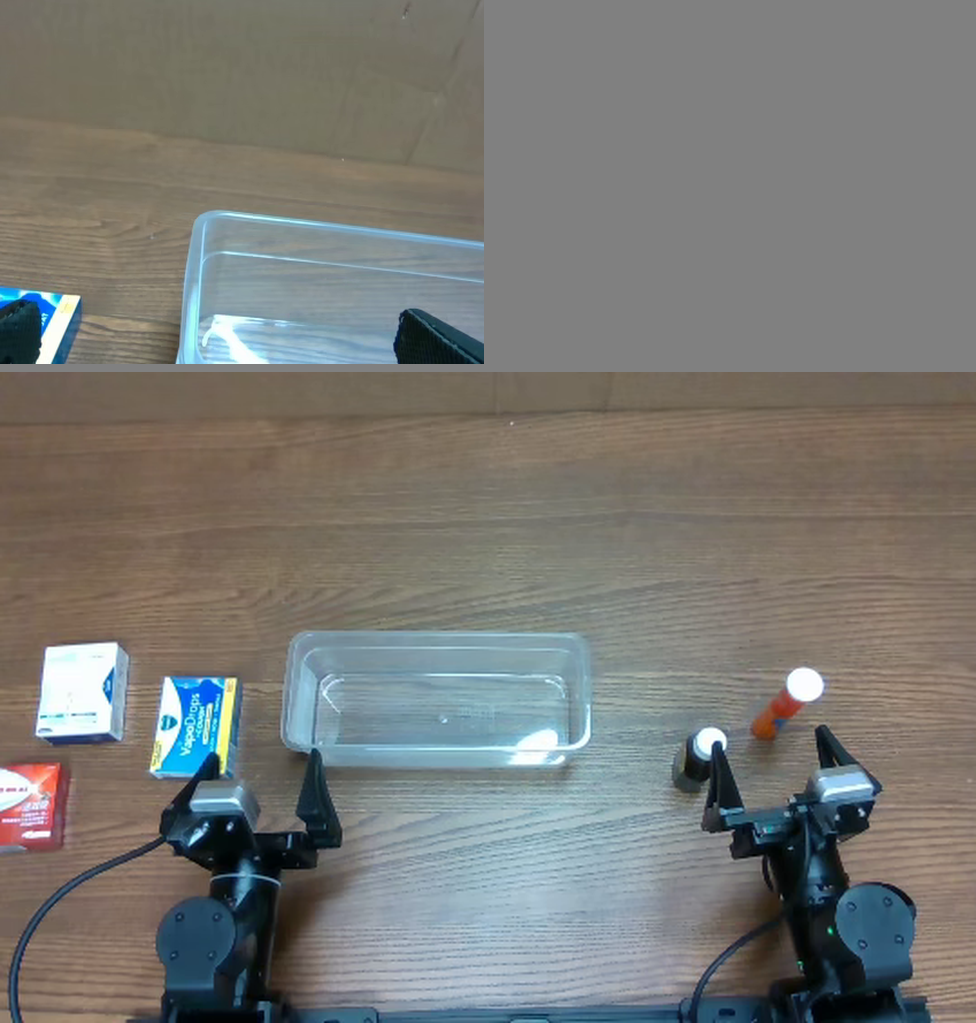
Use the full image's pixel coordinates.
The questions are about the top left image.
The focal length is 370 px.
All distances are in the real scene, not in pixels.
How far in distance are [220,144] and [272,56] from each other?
15.5 centimetres

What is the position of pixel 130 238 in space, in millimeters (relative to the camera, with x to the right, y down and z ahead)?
(-113, 57, 369)

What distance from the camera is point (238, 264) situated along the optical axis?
0.282 meters

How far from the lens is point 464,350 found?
7.3cm

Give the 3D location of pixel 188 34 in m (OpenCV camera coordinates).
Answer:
(-0.078, -0.211, 0.532)

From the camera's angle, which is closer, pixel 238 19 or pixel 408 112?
pixel 238 19

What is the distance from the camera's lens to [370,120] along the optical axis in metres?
0.625

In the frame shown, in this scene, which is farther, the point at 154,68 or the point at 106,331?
the point at 154,68

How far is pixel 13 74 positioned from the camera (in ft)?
1.762

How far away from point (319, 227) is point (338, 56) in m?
0.378

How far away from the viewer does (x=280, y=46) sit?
55.3cm

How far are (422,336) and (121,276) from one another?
0.283 m

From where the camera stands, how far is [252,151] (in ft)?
1.984

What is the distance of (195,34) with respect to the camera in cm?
53.4

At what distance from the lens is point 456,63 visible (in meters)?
0.589

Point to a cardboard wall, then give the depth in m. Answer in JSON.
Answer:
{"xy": [216, 62], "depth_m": 0.556}

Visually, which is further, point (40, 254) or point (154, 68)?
point (154, 68)

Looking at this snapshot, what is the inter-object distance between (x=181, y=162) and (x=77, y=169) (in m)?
0.140
